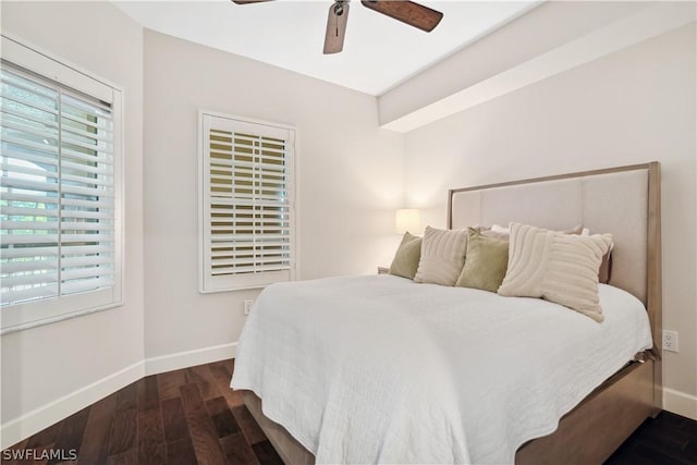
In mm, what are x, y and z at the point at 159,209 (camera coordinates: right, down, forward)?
(-1454, -176, 2537)

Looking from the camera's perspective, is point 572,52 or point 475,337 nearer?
point 475,337

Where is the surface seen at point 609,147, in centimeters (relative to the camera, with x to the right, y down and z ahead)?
(175, -57, 222)

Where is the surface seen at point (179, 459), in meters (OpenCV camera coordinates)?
(-0.80, 1.07, 1.56)

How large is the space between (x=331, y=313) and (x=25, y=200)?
5.63 feet

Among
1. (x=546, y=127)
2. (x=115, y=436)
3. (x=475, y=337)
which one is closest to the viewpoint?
(x=475, y=337)

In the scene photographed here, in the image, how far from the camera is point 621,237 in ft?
6.67

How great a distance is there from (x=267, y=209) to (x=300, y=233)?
1.28 ft

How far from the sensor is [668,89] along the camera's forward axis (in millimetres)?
1970

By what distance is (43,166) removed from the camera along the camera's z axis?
72.2 inches

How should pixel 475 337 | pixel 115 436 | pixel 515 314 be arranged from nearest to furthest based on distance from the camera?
pixel 475 337
pixel 515 314
pixel 115 436

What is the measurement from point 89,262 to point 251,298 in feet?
4.04

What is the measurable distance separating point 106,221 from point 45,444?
1.26 meters

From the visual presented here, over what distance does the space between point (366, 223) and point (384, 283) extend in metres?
1.61

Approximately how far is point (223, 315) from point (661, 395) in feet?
10.0

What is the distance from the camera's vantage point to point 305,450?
1.31 m

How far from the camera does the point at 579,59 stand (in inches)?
89.0

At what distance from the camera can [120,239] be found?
2.25 m

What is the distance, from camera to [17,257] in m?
1.70

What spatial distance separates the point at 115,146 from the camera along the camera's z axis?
2238 mm

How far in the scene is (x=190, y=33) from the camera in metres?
2.55

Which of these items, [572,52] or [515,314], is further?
[572,52]

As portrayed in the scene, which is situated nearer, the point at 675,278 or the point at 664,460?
the point at 664,460
